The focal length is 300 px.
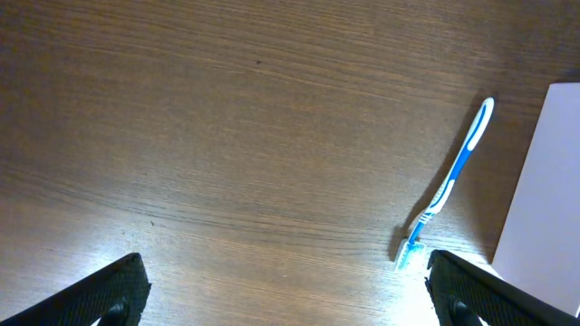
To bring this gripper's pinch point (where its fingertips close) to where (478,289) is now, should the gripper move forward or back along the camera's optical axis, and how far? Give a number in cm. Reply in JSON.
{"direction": "back", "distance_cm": 2.4}

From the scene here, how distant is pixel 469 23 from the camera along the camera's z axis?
25.5 centimetres

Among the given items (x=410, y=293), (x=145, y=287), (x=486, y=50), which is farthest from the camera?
(x=410, y=293)

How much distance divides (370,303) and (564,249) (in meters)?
0.184

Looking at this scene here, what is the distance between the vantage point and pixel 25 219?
12.90 inches

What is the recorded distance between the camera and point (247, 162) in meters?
0.297

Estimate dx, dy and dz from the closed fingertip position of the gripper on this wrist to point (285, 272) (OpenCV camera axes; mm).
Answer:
(-6, 86, 230)

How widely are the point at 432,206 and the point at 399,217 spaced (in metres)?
0.034

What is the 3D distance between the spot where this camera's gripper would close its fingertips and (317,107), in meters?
0.206

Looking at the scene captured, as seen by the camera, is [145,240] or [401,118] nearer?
[401,118]

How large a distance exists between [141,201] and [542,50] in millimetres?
410

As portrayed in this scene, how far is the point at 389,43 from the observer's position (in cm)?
26.3

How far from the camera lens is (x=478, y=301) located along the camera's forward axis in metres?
0.071

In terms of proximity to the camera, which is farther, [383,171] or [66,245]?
[66,245]

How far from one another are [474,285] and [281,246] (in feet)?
0.847

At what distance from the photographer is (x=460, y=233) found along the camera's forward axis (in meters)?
0.302

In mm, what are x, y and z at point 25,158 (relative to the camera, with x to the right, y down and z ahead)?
(-282, -6, 309)

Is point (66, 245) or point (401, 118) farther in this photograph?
point (66, 245)

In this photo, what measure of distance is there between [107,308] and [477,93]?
1.013 feet

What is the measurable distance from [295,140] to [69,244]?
28.5 cm

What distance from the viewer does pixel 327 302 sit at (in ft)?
1.087

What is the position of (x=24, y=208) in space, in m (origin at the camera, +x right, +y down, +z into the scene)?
(-0.297, 0.050, 0.324)

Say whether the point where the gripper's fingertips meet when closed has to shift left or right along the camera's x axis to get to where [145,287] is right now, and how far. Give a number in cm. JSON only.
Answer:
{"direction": "left", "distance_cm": 4.7}

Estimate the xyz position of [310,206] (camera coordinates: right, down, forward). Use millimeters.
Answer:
(19, 43, 304)

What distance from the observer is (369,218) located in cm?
30.4

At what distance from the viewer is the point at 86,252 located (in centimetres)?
33.4

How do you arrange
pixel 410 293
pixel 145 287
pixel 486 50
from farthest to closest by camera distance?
pixel 410 293 > pixel 486 50 > pixel 145 287
